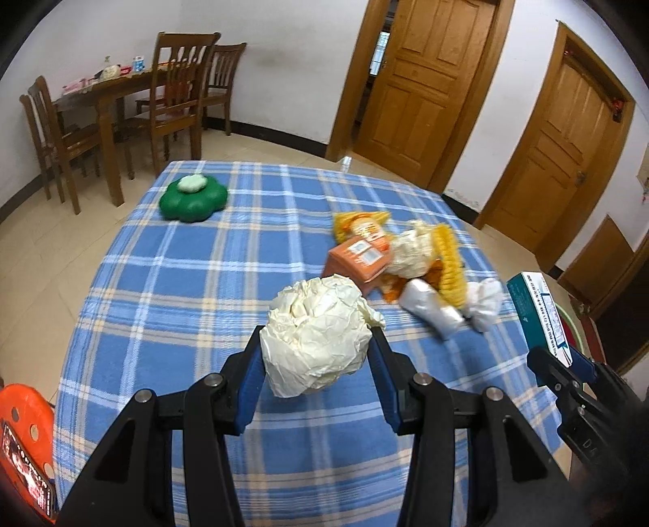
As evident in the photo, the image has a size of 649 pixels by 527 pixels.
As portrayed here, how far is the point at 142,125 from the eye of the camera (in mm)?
918

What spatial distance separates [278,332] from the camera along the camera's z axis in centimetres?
10.3

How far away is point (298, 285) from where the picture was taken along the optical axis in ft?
0.402

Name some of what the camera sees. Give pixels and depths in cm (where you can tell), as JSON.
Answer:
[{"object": "dark skirting board", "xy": [276, 132], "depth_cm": 190.7}, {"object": "wooden dining table", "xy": [101, 91]}]

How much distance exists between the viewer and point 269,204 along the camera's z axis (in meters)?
0.332

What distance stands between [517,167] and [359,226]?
6.344 feet

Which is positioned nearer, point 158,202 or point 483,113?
point 158,202

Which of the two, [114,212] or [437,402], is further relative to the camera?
[114,212]

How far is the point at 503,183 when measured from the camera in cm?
144.0

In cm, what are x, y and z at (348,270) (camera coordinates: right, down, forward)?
(2.3, 0.2, 21.1)

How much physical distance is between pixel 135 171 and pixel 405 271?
1.938 metres

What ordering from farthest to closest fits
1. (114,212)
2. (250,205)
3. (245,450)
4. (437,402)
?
(114,212) > (250,205) > (245,450) > (437,402)

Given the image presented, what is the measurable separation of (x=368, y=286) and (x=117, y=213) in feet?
4.868

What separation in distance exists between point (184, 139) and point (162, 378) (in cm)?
237.9

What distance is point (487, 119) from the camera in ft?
3.954

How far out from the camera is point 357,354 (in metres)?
0.101

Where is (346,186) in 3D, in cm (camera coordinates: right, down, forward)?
(4.2, -14.2, 41.6)

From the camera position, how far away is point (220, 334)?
19.1cm
